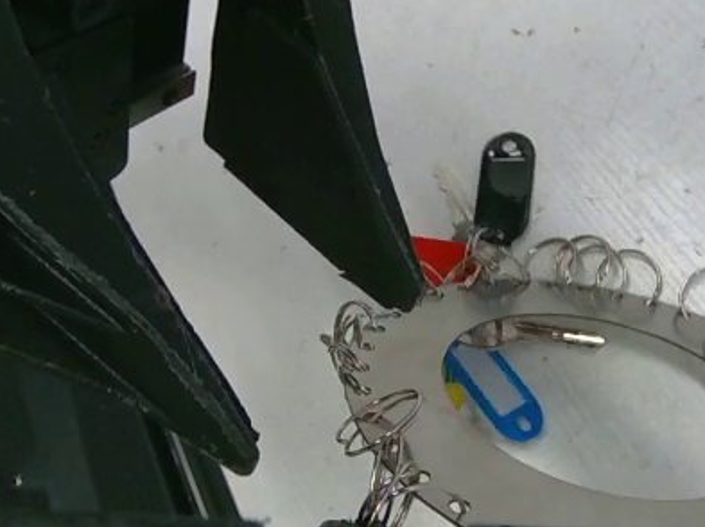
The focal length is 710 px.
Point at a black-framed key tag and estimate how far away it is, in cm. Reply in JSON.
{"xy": [503, 205], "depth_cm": 26.3}
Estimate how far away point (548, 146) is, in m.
0.28
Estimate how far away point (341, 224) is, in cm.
16.9
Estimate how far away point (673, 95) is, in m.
0.26
